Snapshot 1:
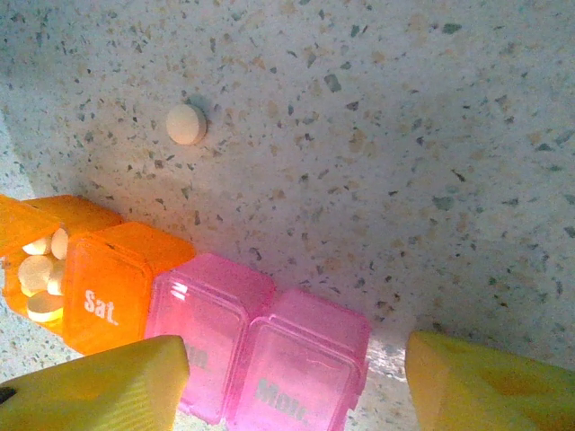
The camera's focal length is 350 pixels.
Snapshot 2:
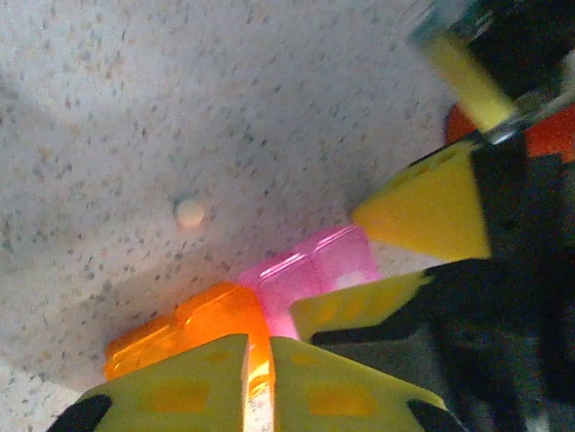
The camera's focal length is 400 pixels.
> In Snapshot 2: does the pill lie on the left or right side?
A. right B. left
B
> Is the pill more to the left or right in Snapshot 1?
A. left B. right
A
